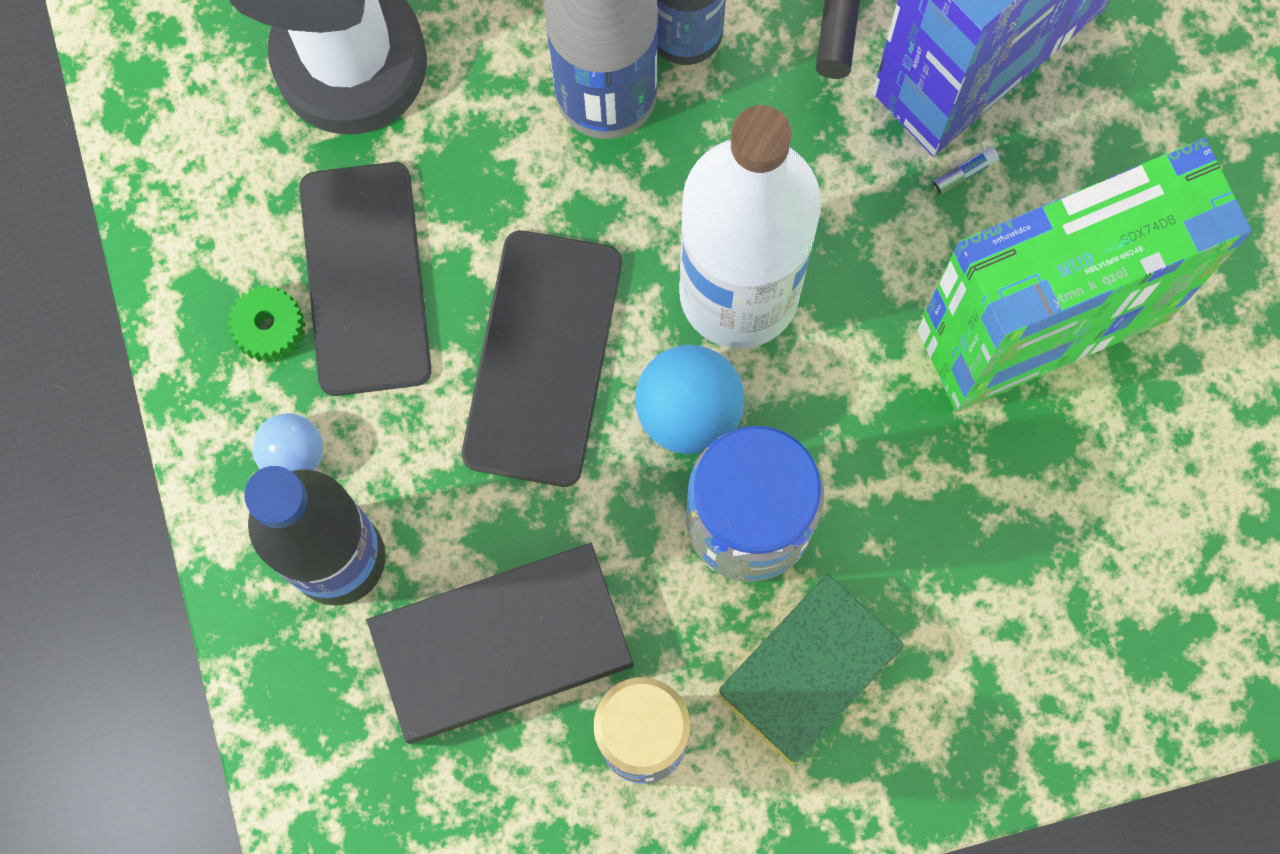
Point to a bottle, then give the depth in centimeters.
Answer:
(313,534), 119.3 centimeters

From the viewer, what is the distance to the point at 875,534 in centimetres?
136.5

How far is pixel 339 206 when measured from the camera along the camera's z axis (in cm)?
140.1

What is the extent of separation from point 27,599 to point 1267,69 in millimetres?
1383

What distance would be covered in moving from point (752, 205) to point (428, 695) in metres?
0.37

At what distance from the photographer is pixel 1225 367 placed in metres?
1.39

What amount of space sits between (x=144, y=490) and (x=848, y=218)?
43.29 inches

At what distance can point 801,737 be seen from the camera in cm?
131.1

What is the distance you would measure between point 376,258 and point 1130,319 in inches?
18.36

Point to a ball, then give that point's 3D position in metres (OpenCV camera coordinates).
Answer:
(689, 398), at (0.029, -0.017, 1.316)

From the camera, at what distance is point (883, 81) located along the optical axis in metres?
1.39

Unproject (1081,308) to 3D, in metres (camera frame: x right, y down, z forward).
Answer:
(0.240, -0.064, 1.203)

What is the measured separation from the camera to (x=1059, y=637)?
1352 millimetres

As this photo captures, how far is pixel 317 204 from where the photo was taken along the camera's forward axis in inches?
55.19

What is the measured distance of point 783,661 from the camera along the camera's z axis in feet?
4.33

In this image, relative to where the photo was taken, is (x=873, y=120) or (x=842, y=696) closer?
(x=842, y=696)

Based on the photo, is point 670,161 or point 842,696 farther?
point 670,161

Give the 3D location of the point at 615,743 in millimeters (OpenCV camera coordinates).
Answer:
(-13, 173, 1208)
